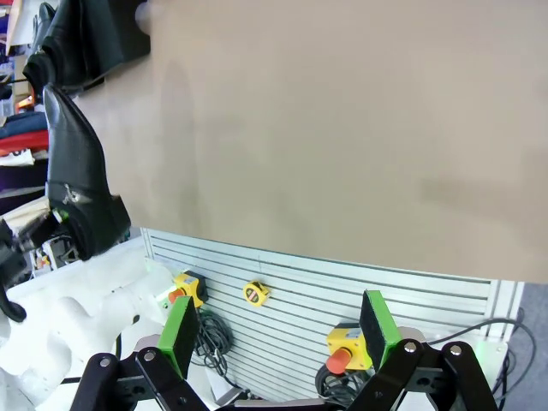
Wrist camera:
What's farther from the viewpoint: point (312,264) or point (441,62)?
point (312,264)
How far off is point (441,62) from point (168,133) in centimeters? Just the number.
46.2
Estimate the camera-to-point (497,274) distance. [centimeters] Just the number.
28.0
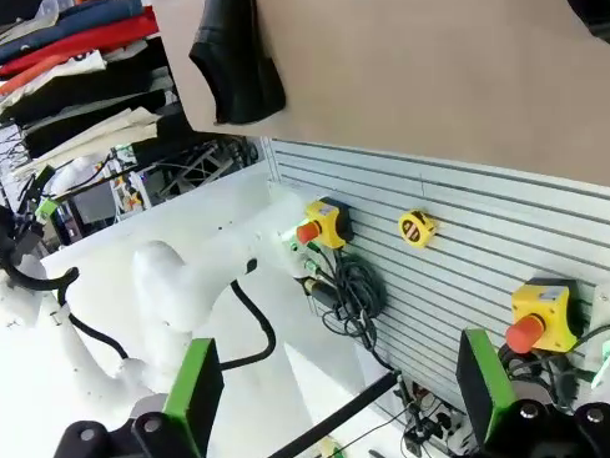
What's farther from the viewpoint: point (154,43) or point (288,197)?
point (154,43)
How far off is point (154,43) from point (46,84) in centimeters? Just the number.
50.1
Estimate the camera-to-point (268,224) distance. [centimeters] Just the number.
97.4
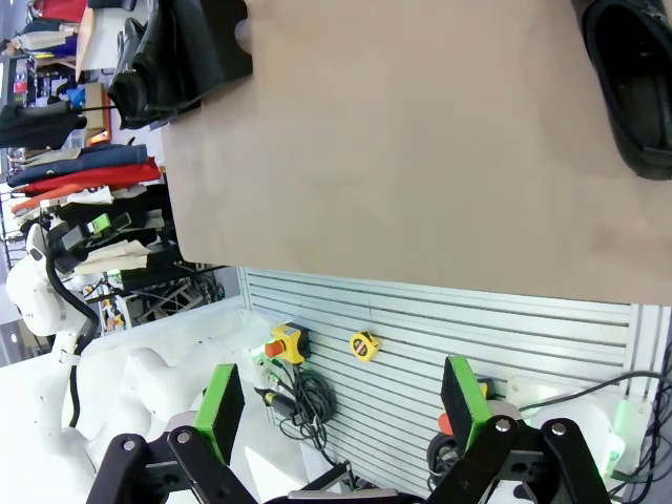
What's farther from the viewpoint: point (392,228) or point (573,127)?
point (392,228)
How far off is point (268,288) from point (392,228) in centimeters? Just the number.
59.3
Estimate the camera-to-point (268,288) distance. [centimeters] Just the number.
101.0
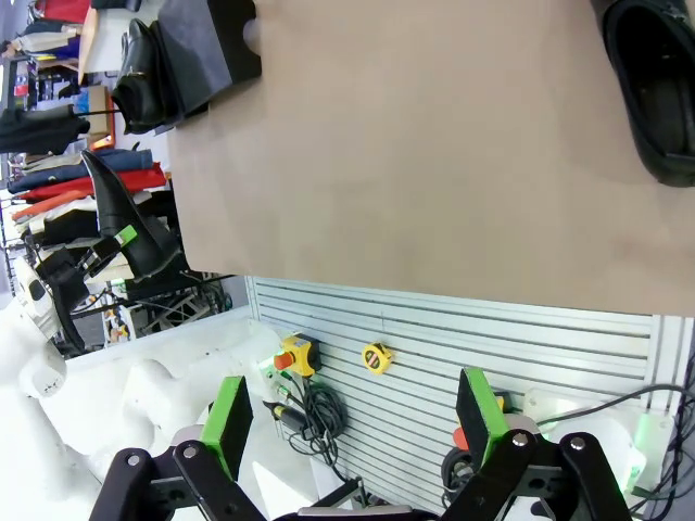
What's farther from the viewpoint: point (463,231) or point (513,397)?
point (513,397)
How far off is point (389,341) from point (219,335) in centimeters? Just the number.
160.0
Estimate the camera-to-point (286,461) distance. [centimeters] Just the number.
125.0
